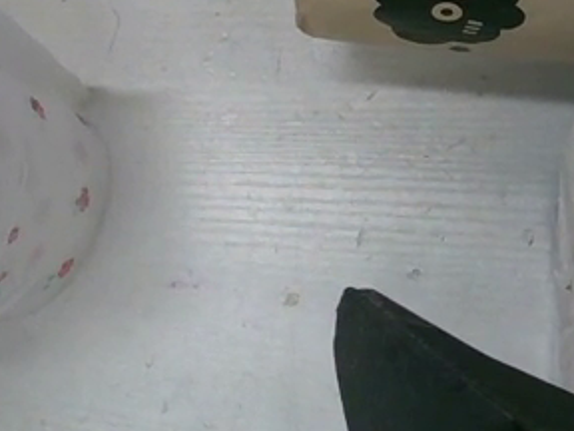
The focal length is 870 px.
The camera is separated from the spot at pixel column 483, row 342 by 30.3 cm.
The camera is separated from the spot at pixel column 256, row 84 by 32.7 cm.
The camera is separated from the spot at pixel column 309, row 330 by 31.4 cm.
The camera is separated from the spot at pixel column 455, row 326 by 30.5 cm.
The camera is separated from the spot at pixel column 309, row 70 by 32.3 cm.
